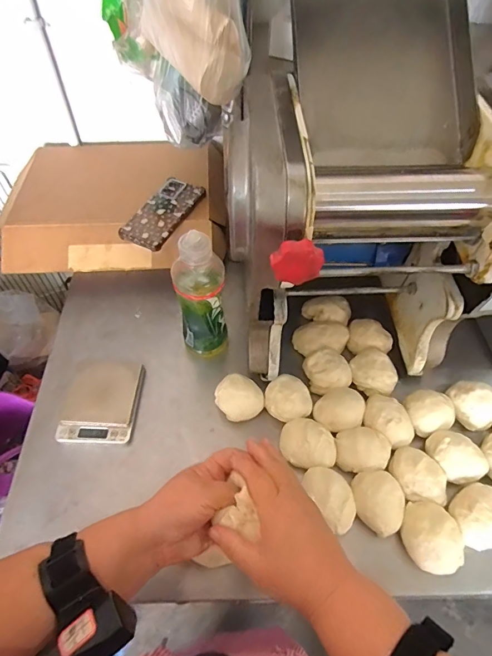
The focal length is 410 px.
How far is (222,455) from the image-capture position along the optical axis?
16.22 inches

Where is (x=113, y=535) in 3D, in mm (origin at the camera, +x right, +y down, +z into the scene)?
(-111, 175, 340)

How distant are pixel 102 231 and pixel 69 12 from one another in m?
0.393

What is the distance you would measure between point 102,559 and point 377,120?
509mm

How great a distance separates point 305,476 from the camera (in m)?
0.532

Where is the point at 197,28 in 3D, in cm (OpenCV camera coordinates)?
(-4.9, -30.3, 40.9)

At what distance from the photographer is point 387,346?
2.107ft

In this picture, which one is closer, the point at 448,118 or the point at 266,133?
the point at 266,133

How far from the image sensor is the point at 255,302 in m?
0.455

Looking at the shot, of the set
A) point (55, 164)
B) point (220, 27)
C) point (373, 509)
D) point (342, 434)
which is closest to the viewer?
point (220, 27)

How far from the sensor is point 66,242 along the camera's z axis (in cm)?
69.2

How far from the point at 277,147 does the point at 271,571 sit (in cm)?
35.5

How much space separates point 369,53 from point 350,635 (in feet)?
1.834

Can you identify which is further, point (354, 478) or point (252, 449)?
point (354, 478)

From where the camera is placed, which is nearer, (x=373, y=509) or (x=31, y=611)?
(x=31, y=611)

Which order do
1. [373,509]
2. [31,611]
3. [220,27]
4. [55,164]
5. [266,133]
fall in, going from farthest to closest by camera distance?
[55,164]
[373,509]
[220,27]
[266,133]
[31,611]

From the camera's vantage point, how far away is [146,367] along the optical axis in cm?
64.3

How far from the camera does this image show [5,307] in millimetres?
945

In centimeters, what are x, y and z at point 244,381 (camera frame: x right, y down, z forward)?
(-0.2, 7.7, 58.6)

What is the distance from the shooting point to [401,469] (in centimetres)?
52.4

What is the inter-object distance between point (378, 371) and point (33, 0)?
0.826m

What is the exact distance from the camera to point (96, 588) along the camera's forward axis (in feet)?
1.057

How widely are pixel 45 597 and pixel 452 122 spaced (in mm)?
590
